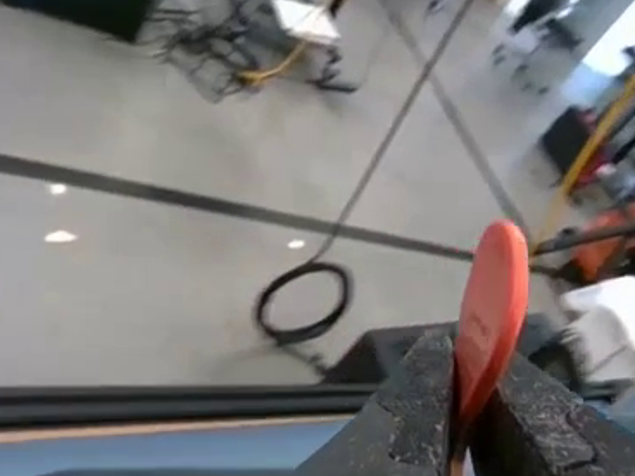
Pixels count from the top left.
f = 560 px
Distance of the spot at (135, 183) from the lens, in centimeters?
It's roughly 188.4cm from the lens.

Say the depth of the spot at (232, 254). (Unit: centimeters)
Its depth is about 187.9cm.

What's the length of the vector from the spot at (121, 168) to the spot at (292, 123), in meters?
approx 0.942m

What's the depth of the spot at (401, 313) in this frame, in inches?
The depth is 82.0in.

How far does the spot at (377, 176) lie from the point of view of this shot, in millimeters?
About 2682mm from the camera.

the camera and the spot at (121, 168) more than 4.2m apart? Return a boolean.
False

